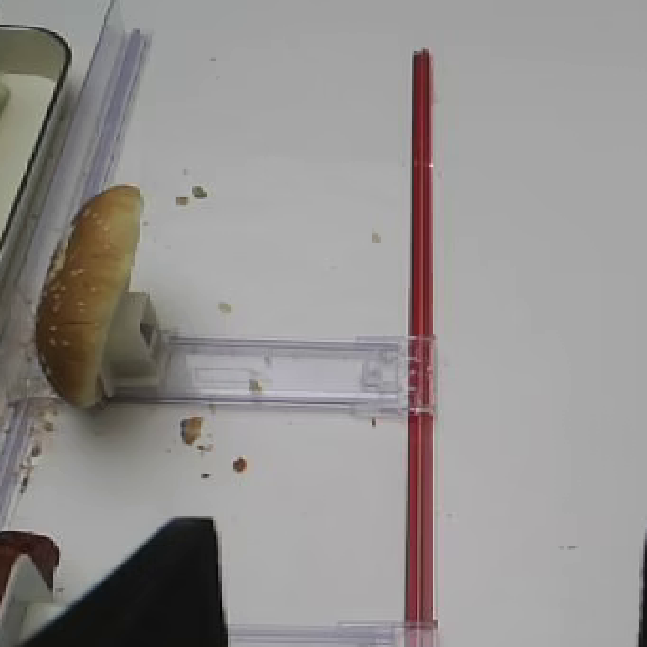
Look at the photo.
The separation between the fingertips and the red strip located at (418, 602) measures 9.4 in.
